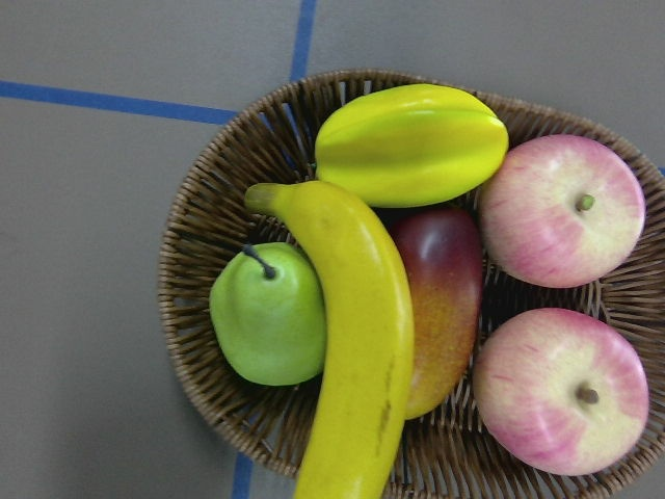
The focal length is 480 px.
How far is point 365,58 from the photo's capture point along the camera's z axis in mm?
319

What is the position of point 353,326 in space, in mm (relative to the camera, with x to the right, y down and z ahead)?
(7, 28, 169)

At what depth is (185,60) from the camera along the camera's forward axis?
0.31 metres

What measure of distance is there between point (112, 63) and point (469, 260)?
250mm

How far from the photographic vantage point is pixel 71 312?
275 mm

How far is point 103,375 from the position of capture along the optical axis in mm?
270

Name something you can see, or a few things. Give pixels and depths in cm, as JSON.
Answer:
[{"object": "pear", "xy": [268, 322], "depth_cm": 20.0}, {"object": "starfruit", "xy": [411, 145], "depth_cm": 21.9}, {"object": "mango", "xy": [441, 296], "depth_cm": 21.3}]

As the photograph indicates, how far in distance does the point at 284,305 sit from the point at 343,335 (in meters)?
0.04

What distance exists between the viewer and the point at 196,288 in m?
0.24

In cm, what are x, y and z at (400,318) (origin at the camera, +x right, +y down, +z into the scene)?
(2.3, 2.4, 16.3)

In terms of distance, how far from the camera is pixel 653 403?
239 millimetres

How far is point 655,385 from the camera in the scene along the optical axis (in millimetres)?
243

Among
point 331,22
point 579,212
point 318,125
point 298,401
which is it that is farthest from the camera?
point 331,22

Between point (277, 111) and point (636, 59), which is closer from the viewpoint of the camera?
point (277, 111)

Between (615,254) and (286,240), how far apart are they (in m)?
0.17

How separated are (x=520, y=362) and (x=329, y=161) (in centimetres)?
12.8

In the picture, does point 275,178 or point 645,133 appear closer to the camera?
point 275,178

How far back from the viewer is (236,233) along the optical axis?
0.26 meters
